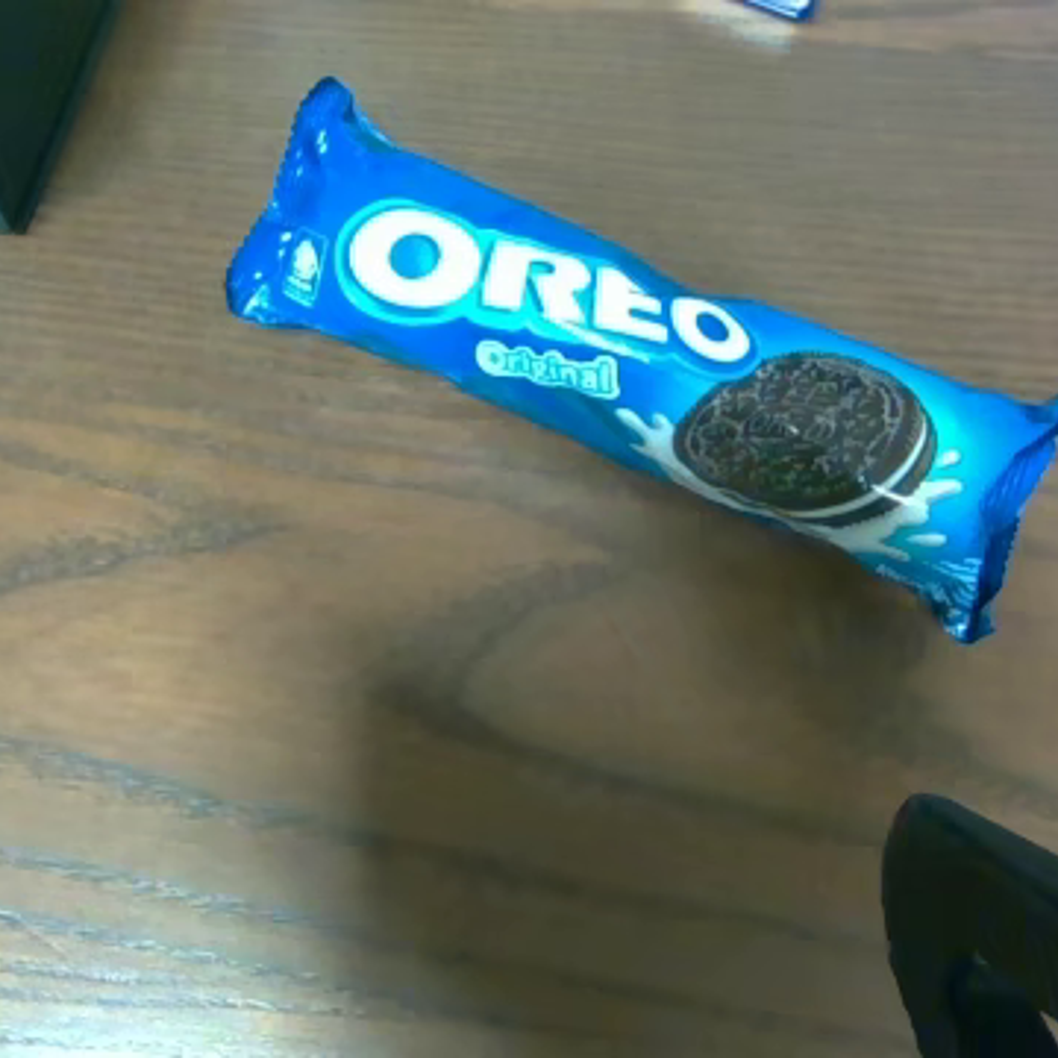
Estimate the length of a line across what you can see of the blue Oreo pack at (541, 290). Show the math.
Actual span ≈ 17.0 cm
Edges: (279, 172), (1021, 506)
Apparent span = sqrt((1021 - 279)^2 + (506 - 172)^2) = 814 px
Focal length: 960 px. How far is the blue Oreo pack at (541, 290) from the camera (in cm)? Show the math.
Depth = focal length * actual span / apparent span = 960 * 17.0 / 814 = 20.0 cm
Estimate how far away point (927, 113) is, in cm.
27.2
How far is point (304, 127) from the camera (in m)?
0.214
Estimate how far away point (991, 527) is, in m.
0.184
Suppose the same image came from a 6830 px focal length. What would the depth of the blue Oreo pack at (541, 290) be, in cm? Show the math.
Depth = focal length * actual span / apparent span = 6830 * 17.0 / 814 = 142.6 cm
